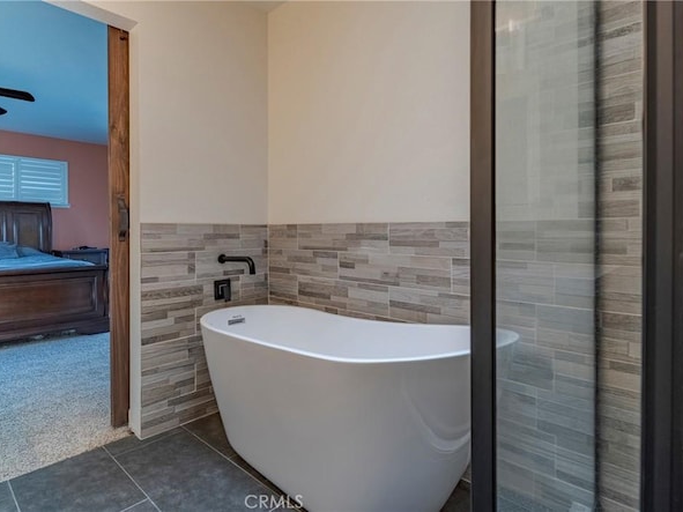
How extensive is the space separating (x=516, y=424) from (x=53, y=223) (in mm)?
6498

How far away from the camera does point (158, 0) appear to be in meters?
1.96

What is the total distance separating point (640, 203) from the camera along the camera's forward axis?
2.87ft

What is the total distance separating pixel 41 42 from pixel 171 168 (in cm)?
195

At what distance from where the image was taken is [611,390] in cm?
101

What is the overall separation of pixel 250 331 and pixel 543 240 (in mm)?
1634

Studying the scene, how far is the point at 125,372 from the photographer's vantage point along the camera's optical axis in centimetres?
199

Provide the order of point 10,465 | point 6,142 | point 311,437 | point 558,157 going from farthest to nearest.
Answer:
point 6,142 → point 10,465 → point 311,437 → point 558,157

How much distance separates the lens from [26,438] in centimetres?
187

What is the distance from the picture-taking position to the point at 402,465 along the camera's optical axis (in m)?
1.18

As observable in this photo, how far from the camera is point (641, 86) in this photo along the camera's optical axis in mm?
820

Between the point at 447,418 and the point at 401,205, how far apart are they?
101 cm

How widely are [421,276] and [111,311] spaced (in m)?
1.65

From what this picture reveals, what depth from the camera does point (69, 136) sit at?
212 inches

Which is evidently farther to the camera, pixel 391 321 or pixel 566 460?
pixel 391 321

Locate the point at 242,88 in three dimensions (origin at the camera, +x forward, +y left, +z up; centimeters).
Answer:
(237, 65, 109)

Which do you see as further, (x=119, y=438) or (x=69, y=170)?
(x=69, y=170)

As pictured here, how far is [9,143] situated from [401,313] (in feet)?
20.1

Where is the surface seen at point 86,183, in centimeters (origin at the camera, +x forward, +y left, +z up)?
(568, 402, 115)

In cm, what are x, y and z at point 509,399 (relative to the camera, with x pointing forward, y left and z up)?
(90, -41, -35)

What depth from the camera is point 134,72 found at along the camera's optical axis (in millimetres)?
1909

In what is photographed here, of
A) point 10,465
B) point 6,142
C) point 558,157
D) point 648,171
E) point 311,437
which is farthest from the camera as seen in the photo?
point 6,142

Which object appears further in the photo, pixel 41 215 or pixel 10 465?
pixel 41 215
